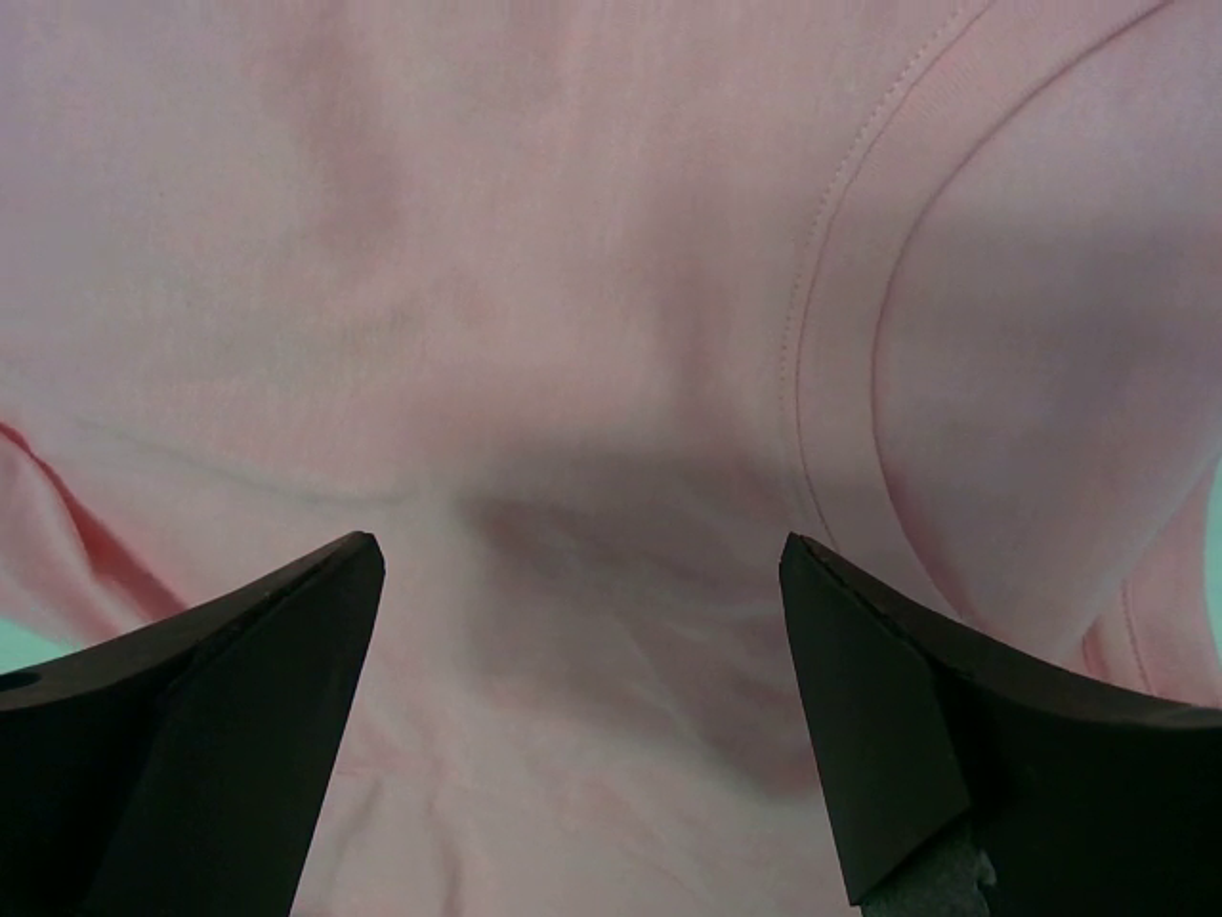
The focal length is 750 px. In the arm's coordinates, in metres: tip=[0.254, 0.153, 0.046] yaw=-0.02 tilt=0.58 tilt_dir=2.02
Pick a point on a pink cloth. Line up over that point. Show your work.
Pink cloth: at (579, 300)
Spot straight below the gripper: (626, 488)
Offset right in the picture ≈ -0.011 m
Offset up in the picture ≈ 0.044 m
Picture right, in the arm's axes = (cos(yaw), sin(yaw)) = (cos(-0.02), sin(-0.02)) = (1.000, -0.020)
Picture up, in the arm's axes = (-sin(yaw), cos(yaw)) = (0.020, 1.000)
Move = offset right · picture right + offset up · picture up = -0.011 · (1.000, -0.020) + 0.044 · (0.020, 1.000) = (-0.010, 0.044) m
Goal = tip + move = (0.254, 0.153) + (-0.010, 0.044) = (0.244, 0.197) m
Distance to move = √((-0.010)² + 0.044²) = 0.045 m
Already lined up (within 0.02 m)? 0.045 ≥ 0.02, so no
